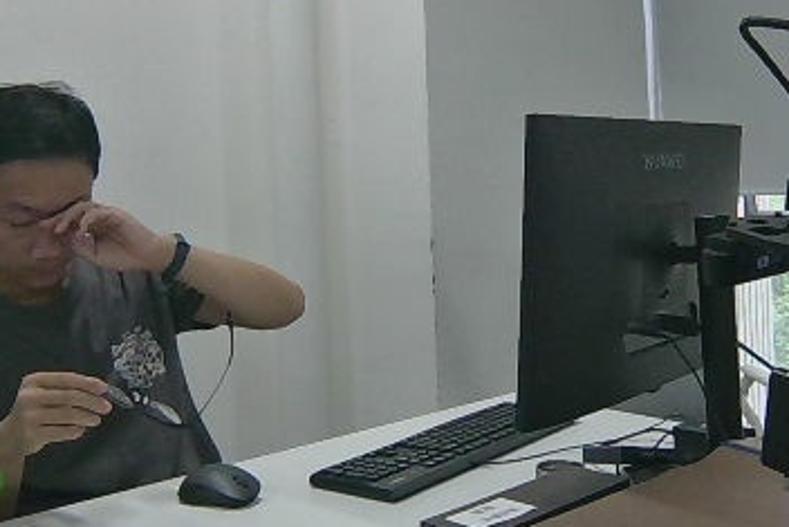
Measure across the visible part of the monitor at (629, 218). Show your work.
Real span ~ 31.8 cm
Opposite edges: (624, 401), (633, 118)
Span in pixels = sqrt((633 - 624)**2 + (401 - 118)**2) = 283 px
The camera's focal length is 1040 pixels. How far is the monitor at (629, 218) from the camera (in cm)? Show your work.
Depth = focal length * real span / span in pixels = 1040 * 31.8 / 283 = 116.9 cm
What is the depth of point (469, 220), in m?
2.563
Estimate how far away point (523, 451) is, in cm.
142.7
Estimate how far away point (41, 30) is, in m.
2.500
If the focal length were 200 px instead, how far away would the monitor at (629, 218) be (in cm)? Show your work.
Depth = focal length * real span / span in pixels = 200 * 31.8 / 283 = 22.5 cm
